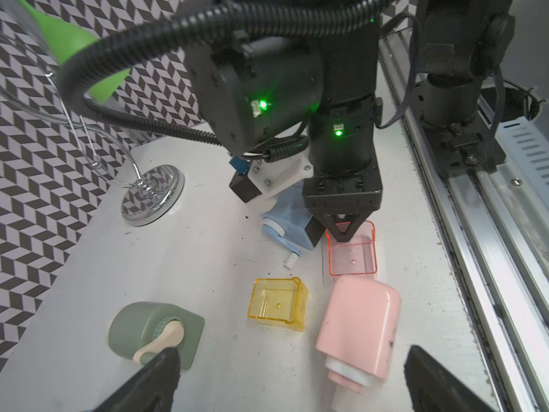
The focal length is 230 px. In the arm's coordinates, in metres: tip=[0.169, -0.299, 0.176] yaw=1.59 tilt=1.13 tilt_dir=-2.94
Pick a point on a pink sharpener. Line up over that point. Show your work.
Pink sharpener: pixel (359, 327)
Spot straight below the gripper: (329, 372)
Offset right in the image: about 0.028 m
Offset up in the image: about 0.026 m
Image right, in the arm's axes = (cos(yaw), sin(yaw)) = (cos(1.59), sin(1.59)) = (-0.019, 1.000)
Image up, in the arm's axes = (-sin(yaw), cos(yaw)) = (-1.000, -0.019)
Move = offset right * image right + offset up * image up = 0.028 * (-0.019, 1.000) + 0.026 * (-1.000, -0.019) = (-0.027, 0.028) m
New position = tip + move = (0.169, -0.299) + (-0.027, 0.028) = (0.142, -0.271) m
Distance to move = sqrt((-0.027)^2 + 0.028^2) = 0.039 m
Lined up before moving (within 0.02 m)? 0.039 >= 0.02, so no
